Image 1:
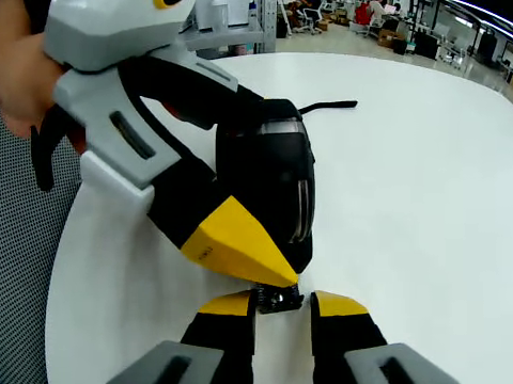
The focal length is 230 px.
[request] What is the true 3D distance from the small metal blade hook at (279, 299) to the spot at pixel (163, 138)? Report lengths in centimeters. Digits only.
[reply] 10
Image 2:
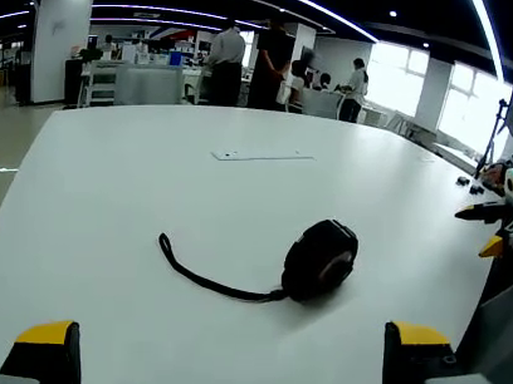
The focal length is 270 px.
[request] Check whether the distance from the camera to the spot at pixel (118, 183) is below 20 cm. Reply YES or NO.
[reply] NO
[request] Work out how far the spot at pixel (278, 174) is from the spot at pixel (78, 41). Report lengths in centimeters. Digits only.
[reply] 561
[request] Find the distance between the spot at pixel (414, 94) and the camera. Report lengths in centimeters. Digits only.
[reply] 511
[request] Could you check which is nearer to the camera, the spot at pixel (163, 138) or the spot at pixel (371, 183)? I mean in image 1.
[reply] spot at pixel (163, 138)
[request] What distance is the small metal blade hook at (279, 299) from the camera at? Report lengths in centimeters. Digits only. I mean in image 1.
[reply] 11
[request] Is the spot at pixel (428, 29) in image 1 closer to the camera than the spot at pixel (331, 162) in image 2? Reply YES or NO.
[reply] NO
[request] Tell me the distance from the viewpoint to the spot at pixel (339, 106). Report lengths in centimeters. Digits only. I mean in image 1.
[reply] 25
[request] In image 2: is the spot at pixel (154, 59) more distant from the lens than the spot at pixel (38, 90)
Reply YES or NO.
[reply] YES
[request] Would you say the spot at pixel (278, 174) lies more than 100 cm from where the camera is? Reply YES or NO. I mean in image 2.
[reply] NO
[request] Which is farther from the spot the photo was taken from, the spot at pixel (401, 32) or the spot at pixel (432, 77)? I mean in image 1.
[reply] spot at pixel (401, 32)
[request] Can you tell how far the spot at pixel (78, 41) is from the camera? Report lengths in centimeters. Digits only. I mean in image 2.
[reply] 376
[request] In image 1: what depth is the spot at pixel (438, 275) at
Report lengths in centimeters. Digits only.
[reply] 11
